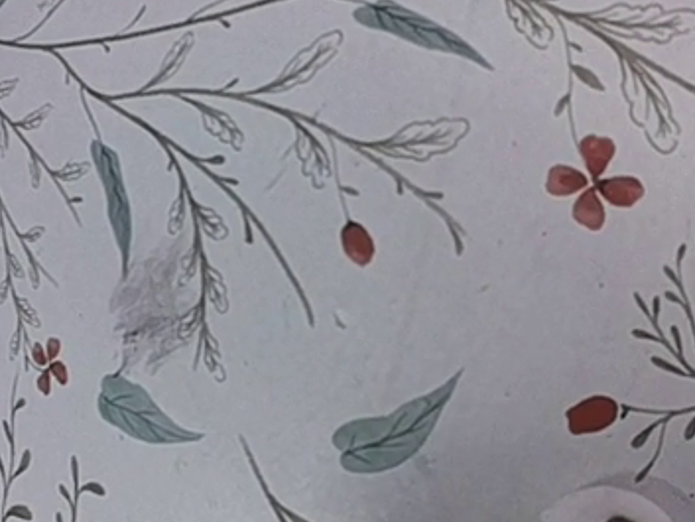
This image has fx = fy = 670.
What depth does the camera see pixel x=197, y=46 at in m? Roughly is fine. Around 0.14 metres.
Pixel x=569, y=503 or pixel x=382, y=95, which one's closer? Should be pixel x=569, y=503.
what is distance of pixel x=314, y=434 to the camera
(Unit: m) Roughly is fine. It's about 0.12 metres away.
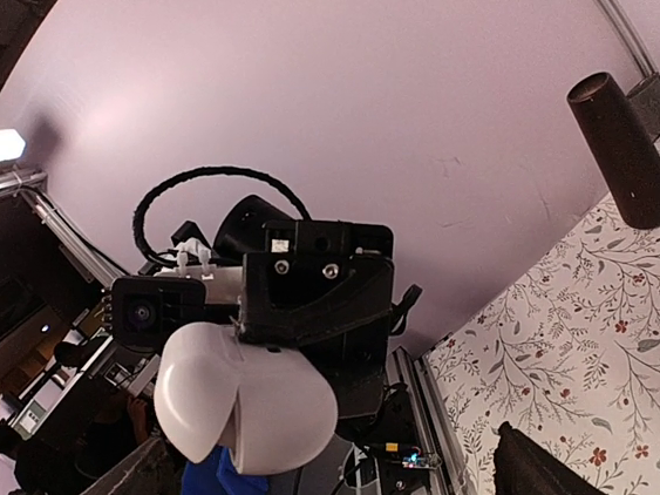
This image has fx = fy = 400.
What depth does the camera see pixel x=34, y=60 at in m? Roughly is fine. Around 0.56 metres.
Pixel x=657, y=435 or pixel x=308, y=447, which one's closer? Should be pixel x=308, y=447.
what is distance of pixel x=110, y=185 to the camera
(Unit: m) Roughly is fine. It's about 0.64 metres away.
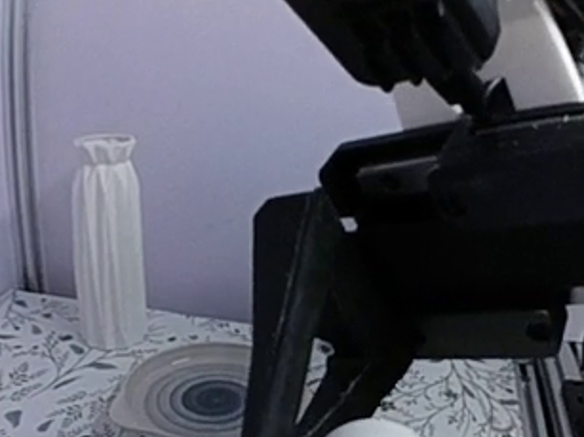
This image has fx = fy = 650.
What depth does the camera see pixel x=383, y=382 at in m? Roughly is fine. Around 0.18 metres.
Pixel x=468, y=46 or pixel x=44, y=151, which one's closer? Should be pixel x=468, y=46.
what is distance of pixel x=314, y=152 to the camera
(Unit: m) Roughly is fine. It's about 0.79 metres away.
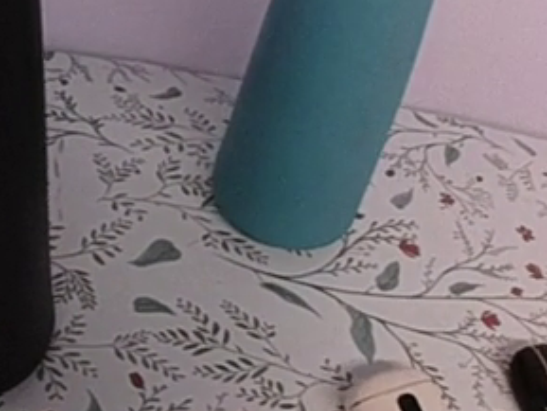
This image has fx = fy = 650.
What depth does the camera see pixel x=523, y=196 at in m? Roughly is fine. Around 0.52 metres.
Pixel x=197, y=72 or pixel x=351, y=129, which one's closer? Should be pixel x=351, y=129.
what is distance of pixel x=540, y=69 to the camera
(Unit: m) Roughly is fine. It's about 0.56 metres away.
